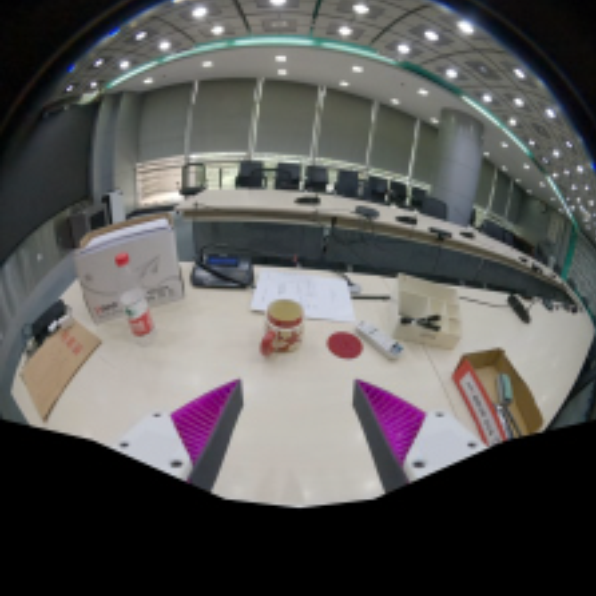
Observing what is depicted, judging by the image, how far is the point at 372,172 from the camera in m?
4.680

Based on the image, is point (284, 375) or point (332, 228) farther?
point (332, 228)

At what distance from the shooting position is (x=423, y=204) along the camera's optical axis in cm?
279.6

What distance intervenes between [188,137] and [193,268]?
15.153 ft

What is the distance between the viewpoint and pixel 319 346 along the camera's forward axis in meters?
0.551

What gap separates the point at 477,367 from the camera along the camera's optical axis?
499mm

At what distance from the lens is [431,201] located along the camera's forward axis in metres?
2.755

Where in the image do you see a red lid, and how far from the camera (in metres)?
(346, 343), 0.564 metres

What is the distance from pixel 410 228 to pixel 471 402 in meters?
1.665

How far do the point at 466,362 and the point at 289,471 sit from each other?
0.464 meters

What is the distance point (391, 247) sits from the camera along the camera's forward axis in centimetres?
191.7

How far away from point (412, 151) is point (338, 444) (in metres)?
6.228

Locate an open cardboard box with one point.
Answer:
(495,394)

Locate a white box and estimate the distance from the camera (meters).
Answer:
(126, 268), 0.377 meters

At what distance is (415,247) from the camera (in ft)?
6.281

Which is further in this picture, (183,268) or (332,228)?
(332,228)

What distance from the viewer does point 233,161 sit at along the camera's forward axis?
403.1 cm

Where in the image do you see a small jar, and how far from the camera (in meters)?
(284, 324), 0.478 meters

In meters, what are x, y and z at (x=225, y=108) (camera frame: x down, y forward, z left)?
(-3.793, 3.302, 1.465)

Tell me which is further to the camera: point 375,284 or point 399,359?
point 375,284

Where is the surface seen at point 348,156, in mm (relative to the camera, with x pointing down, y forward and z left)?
(-3132, 4394, -1115)
